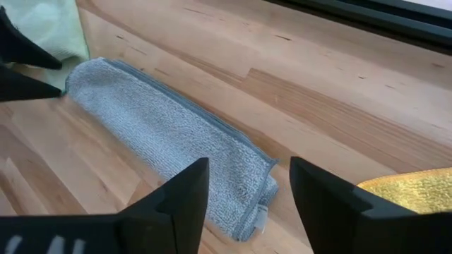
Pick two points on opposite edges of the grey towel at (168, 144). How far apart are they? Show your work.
Physical span ≈ 8.5 cm
Opposite edges: (150, 166), (201, 108)
Apparent span = √((201 - 150)² + (166 - 108)²) = 77 px
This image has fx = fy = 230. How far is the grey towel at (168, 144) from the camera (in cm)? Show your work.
Depth = focal length · physical span / apparent span = 230 · 8.5 / 77 = 25.4 cm
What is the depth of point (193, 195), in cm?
7.6
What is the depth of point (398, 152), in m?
0.18
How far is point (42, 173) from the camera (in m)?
0.34
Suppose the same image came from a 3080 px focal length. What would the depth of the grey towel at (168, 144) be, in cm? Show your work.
Depth = focal length · physical span / apparent span = 3080 · 8.5 / 77 = 340.0 cm
